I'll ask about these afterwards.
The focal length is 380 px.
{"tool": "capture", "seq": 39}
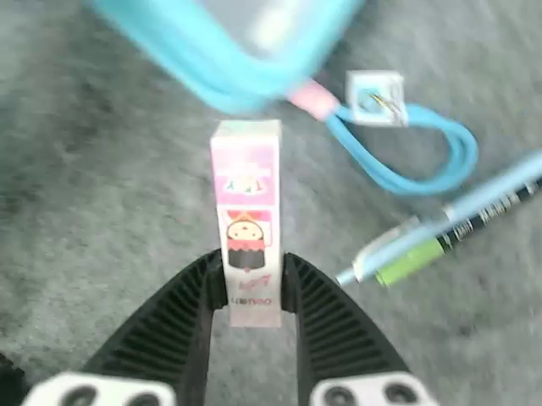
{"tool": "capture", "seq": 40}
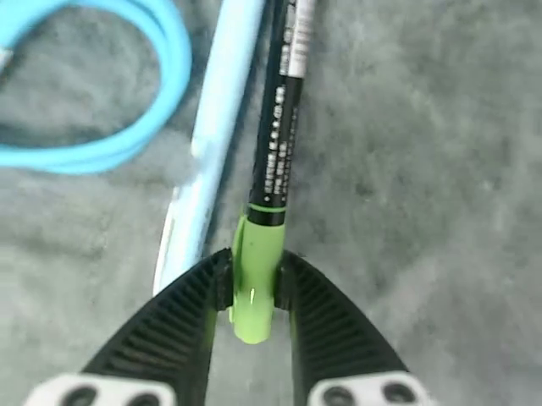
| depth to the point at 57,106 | 0.114 m |
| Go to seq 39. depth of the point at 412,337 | 0.238 m |
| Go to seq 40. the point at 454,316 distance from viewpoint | 0.138 m |
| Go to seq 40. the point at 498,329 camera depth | 0.140 m |
